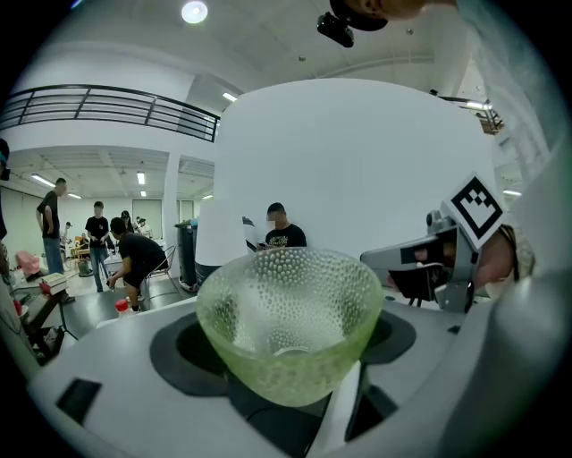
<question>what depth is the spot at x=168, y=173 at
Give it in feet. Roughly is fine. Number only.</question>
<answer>6</answer>
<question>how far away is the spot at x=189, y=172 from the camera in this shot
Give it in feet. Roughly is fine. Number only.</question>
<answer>10</answer>
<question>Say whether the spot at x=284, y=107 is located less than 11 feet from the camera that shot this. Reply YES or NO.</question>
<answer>YES</answer>
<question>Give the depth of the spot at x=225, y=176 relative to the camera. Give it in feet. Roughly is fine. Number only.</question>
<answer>7</answer>
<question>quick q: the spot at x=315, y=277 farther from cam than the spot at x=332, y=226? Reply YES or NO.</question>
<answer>NO</answer>
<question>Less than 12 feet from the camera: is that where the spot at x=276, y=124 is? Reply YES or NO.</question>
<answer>YES</answer>
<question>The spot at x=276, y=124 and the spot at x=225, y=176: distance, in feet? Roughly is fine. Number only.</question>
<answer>4</answer>
